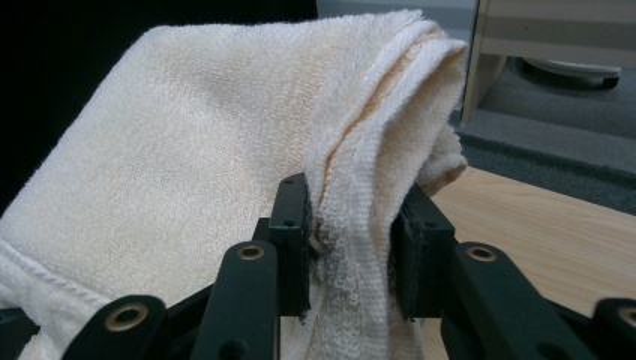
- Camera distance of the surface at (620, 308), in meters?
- Looks like 0.055 m.
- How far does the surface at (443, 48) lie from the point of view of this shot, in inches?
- It's 3.0 in away.
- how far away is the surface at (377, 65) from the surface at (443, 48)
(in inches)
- Roughly 0.6 in.
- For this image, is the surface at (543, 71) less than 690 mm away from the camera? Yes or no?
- No.
